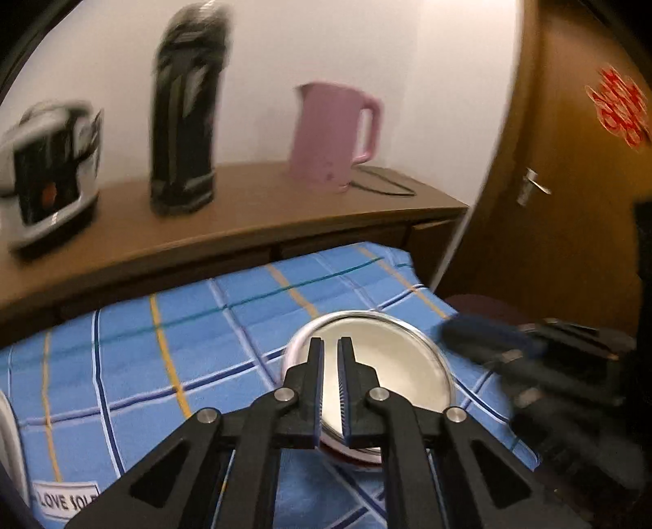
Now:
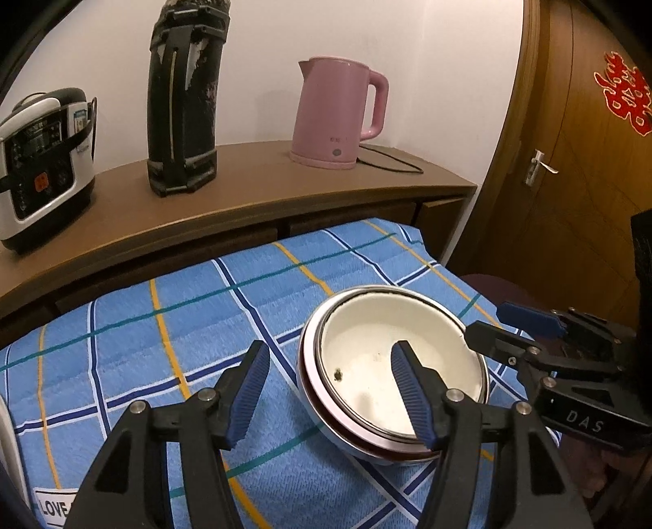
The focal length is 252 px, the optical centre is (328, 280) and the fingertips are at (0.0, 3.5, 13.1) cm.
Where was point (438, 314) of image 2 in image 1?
[410, 338]
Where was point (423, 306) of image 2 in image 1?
[396, 331]
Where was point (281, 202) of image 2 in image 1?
[274, 226]
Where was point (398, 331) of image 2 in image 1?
[373, 353]
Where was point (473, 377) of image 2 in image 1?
[438, 393]
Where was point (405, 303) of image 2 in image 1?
[380, 328]
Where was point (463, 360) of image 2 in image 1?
[429, 379]
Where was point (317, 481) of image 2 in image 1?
[295, 484]
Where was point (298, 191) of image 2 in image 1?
[290, 216]
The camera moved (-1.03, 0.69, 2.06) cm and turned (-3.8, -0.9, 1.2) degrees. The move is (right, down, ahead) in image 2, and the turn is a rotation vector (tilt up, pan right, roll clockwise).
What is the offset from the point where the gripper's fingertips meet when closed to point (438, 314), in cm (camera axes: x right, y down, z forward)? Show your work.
In image 1: (410, 338)
Lens distortion: too large to triangulate
Depth by eye ≈ 16.8 cm
Right of the camera ≈ 7.9 cm
Down from the camera ≈ 2.5 cm
From the fingertips = (right, down, depth) - fingertips = (7.9, 2.5, 16.8) - (0.0, 3.5, 13.1) = (7.9, -1.0, 3.7) cm
Between the fingers? no
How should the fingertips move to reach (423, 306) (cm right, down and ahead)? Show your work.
In image 1: (396, 331)
Lens distortion: too large to triangulate
Depth by eye ≈ 17.2 cm
Right of the camera ≈ 6.8 cm
Down from the camera ≈ 1.9 cm
From the fingertips = (right, down, depth) - fingertips = (6.8, 1.9, 17.2) - (0.0, 3.5, 13.1) = (6.8, -1.6, 4.1) cm
Between the fingers? no
